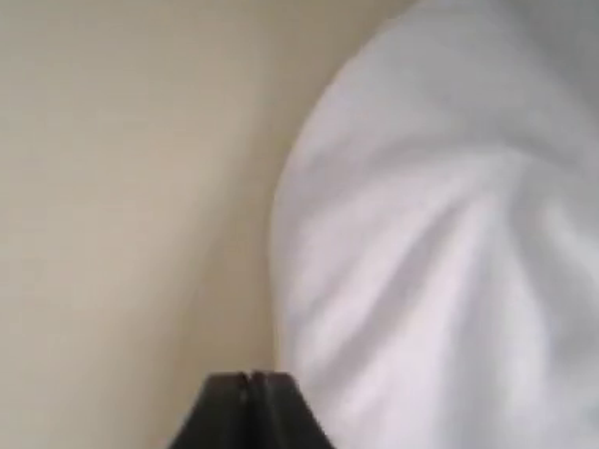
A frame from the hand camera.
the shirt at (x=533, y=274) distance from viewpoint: 252 mm.
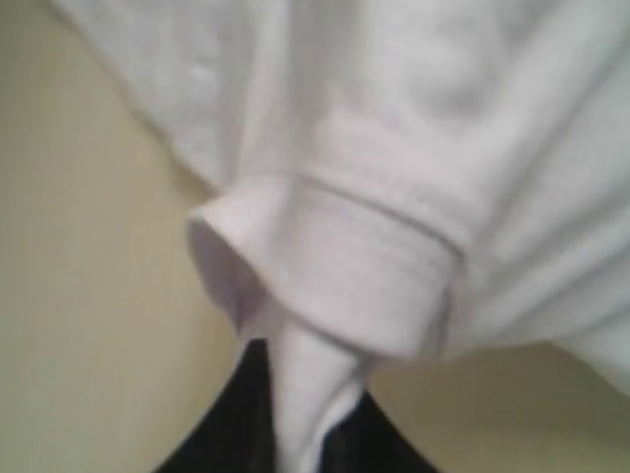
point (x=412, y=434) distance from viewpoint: 295 mm.
